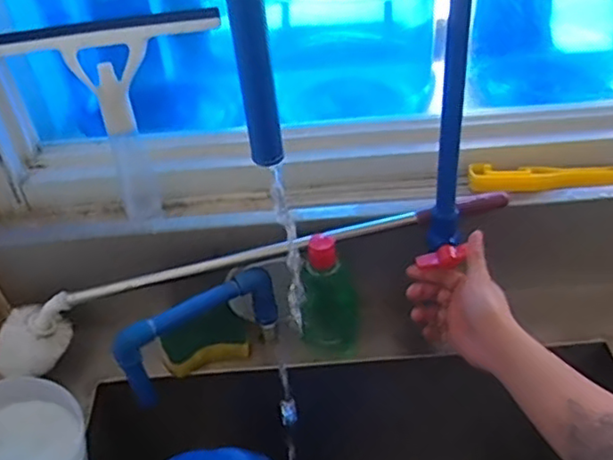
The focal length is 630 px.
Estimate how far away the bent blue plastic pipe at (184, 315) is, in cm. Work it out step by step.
Edges: (124, 373), (273, 291)
Physical span ≈ 18.8 cm
Span in pixels = √((273 − 124)² + (373 − 291)²) = 170 px
Distance = focal length × physical span / span in pixels = 630 × 18.8 / 170 = 69.7 cm
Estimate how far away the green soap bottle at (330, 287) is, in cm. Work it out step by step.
Edges: (330, 236), (329, 350)
Physical span ≈ 12.8 cm
Span in pixels = √((330 − 329)² + (350 − 236)²) = 114 px
Distance = focal length × physical span / span in pixels = 630 × 12.8 / 114 = 70.7 cm
